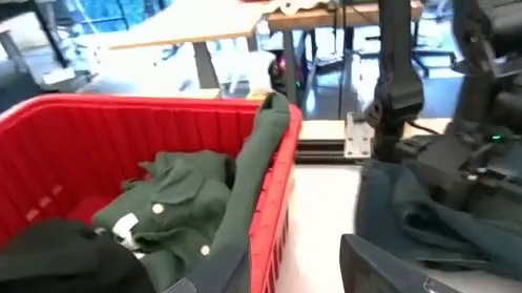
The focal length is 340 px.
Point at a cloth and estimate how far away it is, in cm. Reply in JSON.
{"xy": [520, 239], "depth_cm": 40.7}
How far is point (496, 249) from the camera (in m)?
0.421
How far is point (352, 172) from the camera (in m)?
0.716
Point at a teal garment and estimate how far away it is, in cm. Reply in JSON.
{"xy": [178, 201], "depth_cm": 39.8}
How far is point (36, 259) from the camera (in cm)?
33.1
